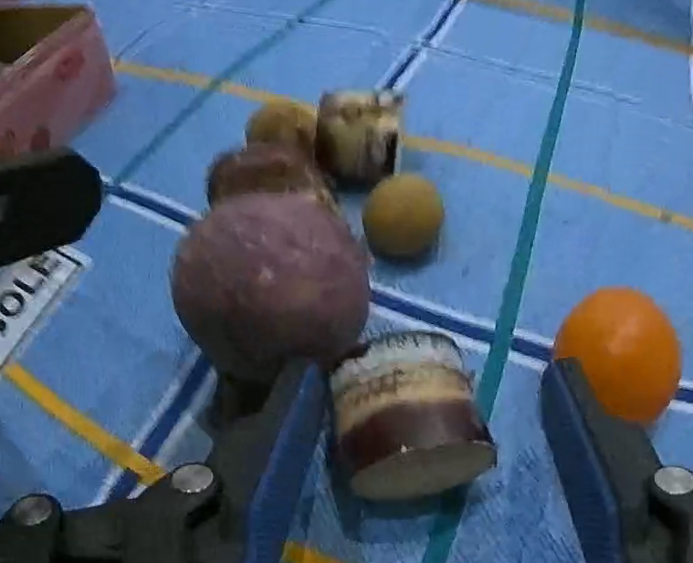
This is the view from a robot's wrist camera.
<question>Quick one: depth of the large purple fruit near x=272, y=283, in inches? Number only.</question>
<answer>4.8</answer>
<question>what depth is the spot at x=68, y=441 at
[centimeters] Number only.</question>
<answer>14.1</answer>
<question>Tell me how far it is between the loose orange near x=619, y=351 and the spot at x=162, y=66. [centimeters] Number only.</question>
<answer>25.8</answer>
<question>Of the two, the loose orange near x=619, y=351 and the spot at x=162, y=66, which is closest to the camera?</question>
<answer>loose orange near x=619, y=351</answer>
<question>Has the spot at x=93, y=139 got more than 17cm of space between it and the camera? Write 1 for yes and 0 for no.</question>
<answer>1</answer>
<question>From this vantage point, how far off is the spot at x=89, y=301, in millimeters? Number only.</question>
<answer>173</answer>
